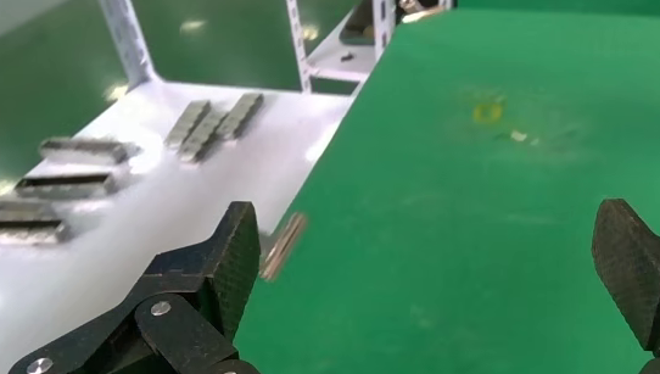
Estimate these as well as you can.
**Please compare the point at (61, 330) and the point at (311, 143) and say which is nearer to the camera. Reply in plain English.**
The point at (61, 330) is closest.

**At what distance from the camera does the point at (586, 211) appear? Reply in plain English.**
44.4 cm, roughly.

**what is distance of the point at (249, 268) to the camera
Reply in plain English.**
14.9 cm or so.

**I'd like to know the distance between the point at (61, 330) and the point at (586, 211). Reply in plain English.**
Roughly 52.5 cm in a straight line.

**Which of the point at (510, 249) and the point at (23, 46) is at the greater distance from the camera? Reply in plain English.**
My answer is the point at (23, 46).

**Depth to the point at (229, 7), please. Reply in plain English.**
Maybe 293.4 cm.

